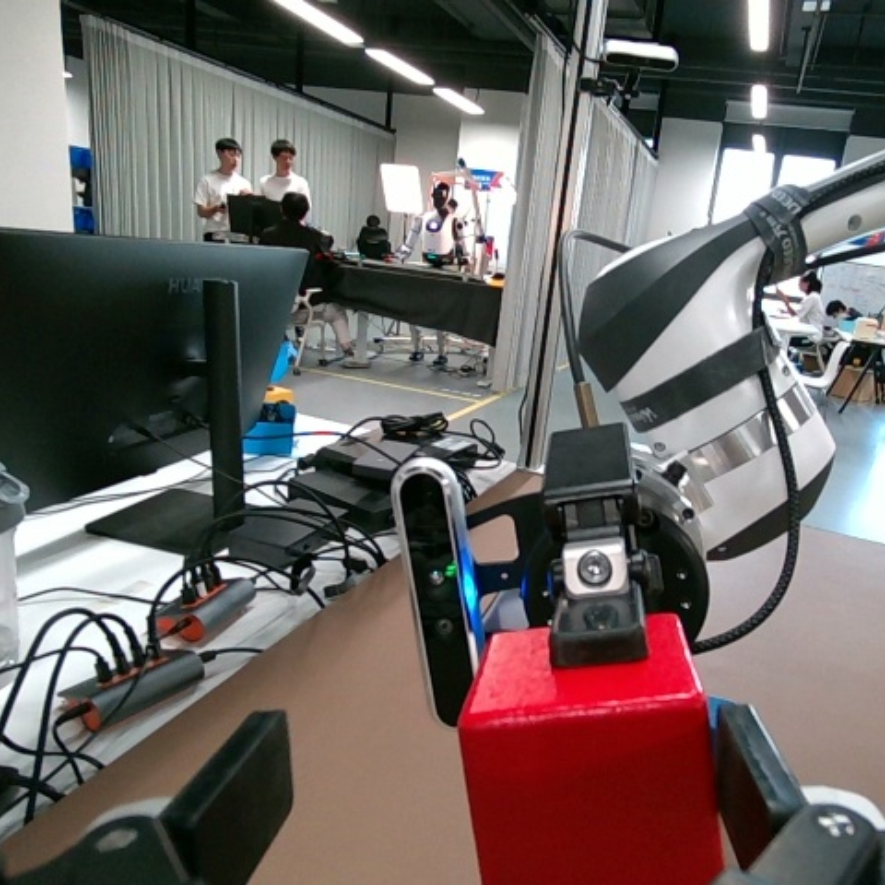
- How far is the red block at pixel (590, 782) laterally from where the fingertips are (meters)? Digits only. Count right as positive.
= +0.019
